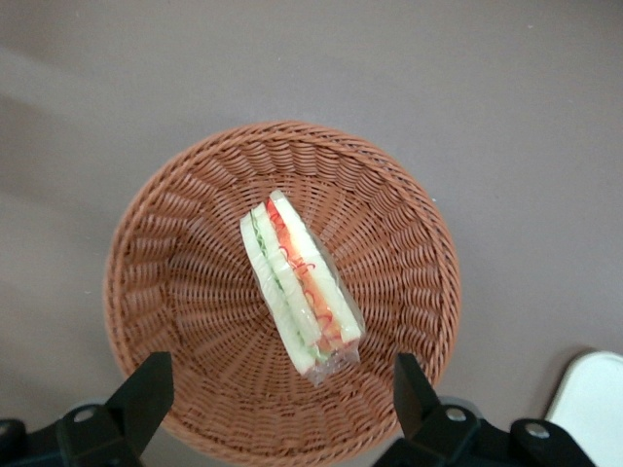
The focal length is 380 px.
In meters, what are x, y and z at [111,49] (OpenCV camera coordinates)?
(-0.184, -0.172, 0.341)

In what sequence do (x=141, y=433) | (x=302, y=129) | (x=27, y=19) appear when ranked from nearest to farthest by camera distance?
(x=141, y=433), (x=302, y=129), (x=27, y=19)

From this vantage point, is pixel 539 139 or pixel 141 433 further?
pixel 539 139

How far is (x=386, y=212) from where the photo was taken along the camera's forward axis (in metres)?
0.335

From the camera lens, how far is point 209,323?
350 mm

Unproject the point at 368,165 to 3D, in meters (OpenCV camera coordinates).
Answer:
(0.043, -0.057, 0.298)

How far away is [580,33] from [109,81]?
0.437m

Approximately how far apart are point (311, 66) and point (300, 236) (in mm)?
174

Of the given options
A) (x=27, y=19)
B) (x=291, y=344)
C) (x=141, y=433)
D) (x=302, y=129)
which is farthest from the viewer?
(x=27, y=19)

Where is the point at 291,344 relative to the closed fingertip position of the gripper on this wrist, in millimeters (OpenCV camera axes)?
(-2, 16, 81)

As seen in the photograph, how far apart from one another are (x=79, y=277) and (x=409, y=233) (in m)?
0.310

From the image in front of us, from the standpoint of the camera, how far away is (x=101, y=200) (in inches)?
13.87

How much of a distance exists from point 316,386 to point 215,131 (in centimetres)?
25.7

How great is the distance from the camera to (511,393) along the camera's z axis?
0.378 meters

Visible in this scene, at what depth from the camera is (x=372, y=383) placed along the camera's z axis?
0.346m

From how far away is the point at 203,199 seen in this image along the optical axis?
13.28 inches

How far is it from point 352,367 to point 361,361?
0.010 metres

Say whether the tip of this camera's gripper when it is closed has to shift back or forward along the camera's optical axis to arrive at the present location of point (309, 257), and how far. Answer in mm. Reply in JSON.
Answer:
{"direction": "forward", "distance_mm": 100}

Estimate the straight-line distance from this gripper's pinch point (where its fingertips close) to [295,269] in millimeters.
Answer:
104

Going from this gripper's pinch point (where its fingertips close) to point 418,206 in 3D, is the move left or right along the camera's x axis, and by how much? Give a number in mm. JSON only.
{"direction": "right", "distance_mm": 94}

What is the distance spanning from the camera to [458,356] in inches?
14.72

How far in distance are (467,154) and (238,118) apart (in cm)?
21.9

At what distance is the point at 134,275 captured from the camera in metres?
0.319

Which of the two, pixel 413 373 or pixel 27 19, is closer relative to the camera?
pixel 413 373

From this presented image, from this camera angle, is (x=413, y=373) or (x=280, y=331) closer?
(x=413, y=373)

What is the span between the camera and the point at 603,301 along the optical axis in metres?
0.372

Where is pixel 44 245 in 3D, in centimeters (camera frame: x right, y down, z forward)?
(-25.5, 0.7, 35.4)
